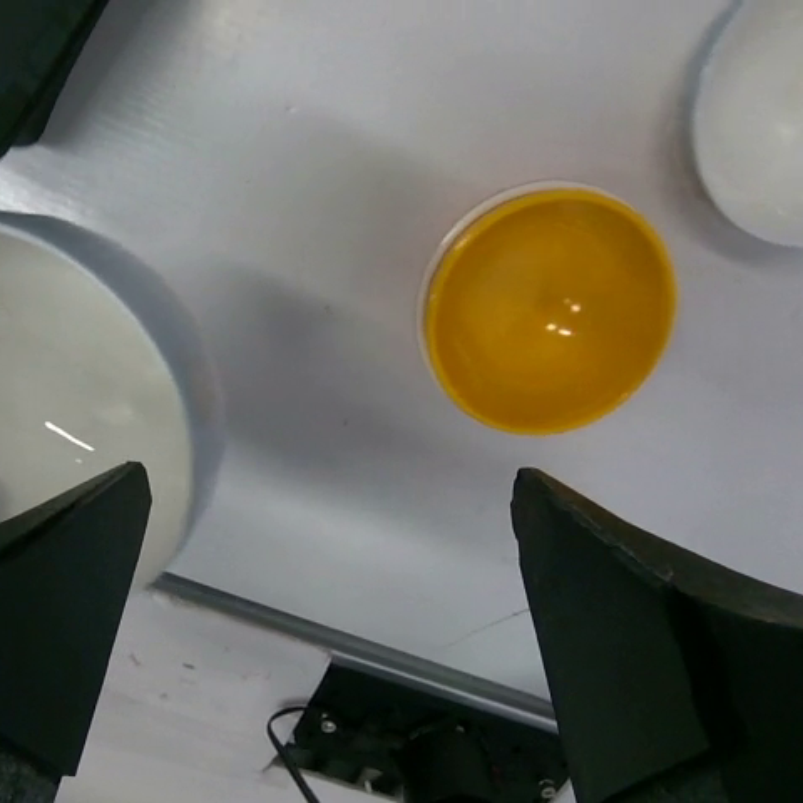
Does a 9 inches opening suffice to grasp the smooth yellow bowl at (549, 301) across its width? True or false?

true

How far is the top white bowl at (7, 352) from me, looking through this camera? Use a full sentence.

The distance from the camera to the top white bowl at (7, 352) comes out to 8.4 inches.

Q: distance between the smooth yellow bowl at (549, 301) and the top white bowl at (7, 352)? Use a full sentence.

The smooth yellow bowl at (549, 301) and the top white bowl at (7, 352) are 9.5 inches apart.

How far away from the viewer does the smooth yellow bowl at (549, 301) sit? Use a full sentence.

From the viewpoint of this photo, the smooth yellow bowl at (549, 301) is 12.8 inches away.

